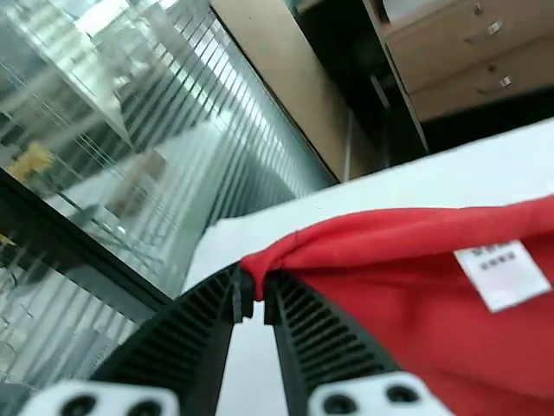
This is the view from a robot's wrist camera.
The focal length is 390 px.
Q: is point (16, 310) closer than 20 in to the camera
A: no
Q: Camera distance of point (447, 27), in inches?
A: around 48.3 in
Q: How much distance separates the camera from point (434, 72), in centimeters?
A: around 134.7 cm
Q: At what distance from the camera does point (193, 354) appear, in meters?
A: around 0.089 m
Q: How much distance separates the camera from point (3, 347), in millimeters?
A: around 586 mm
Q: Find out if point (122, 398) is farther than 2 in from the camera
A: yes
